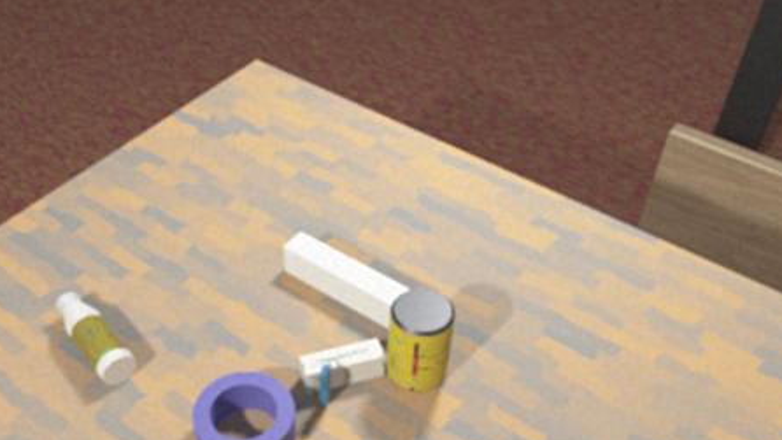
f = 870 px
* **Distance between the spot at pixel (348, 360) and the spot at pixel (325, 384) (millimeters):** 48 millimeters
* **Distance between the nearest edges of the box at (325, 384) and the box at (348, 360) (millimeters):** 6 millimeters
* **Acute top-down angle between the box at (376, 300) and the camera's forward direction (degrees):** 57 deg
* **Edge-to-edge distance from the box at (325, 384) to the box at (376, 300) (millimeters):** 130 millimeters
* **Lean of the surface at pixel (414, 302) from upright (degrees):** 90 deg
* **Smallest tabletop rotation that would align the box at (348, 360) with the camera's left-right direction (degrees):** 20 deg
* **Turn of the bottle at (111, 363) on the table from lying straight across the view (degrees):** 50 deg
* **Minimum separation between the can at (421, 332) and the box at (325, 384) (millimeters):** 77 millimeters
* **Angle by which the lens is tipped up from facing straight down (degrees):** 48 deg
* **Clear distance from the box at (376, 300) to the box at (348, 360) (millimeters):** 49 millimeters
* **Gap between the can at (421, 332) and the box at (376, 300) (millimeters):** 24 millimeters
